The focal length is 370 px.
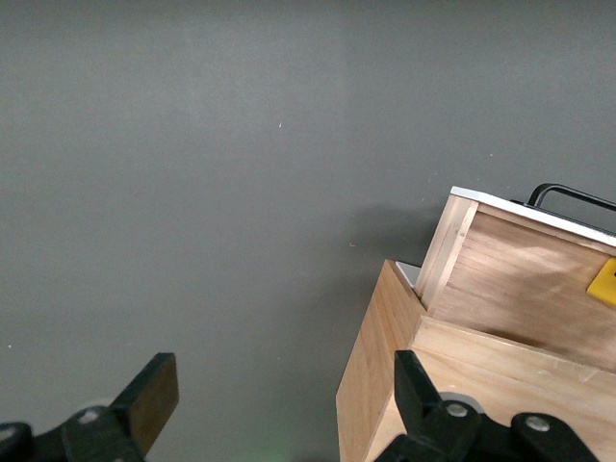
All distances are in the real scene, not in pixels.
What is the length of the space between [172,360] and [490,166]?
0.522 m

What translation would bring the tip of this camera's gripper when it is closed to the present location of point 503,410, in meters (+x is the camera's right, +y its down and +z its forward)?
(0.211, 0.121, 0.221)

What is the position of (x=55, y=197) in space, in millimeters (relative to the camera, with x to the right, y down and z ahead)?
(-383, -56, 554)

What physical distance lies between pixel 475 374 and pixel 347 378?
0.247 metres

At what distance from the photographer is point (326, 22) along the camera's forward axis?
0.494m

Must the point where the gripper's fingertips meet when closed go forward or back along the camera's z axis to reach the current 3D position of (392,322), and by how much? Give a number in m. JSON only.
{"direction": "forward", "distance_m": 0.288}

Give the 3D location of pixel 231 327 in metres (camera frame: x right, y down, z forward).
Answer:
(-0.128, 0.149, 0.601)

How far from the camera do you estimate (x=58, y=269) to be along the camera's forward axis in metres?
0.581

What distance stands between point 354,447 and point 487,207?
1.063 ft

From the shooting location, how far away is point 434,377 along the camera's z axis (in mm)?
379

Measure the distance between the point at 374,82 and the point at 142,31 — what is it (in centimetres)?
32.2

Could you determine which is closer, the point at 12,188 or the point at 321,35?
the point at 321,35

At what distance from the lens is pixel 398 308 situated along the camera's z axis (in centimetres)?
44.4

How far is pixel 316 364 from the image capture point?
0.614 m

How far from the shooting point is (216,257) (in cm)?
57.3

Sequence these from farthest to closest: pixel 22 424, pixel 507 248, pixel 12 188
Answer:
pixel 12 188
pixel 507 248
pixel 22 424

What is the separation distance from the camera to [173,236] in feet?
1.857

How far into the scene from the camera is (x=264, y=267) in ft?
1.889

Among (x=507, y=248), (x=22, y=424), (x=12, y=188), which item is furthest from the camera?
(x=12, y=188)

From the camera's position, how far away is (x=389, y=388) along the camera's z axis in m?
0.396

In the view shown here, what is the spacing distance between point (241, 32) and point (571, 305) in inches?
21.68

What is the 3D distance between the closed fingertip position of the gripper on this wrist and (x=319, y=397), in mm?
511

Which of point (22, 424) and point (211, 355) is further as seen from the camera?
point (211, 355)

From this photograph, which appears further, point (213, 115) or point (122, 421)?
point (213, 115)

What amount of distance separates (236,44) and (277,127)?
0.121 m

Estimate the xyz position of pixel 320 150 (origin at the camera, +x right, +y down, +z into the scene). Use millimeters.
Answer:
(13, -121, 534)

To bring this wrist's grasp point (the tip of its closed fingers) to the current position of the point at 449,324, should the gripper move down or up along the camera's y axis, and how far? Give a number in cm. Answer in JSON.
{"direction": "down", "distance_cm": 2.7}
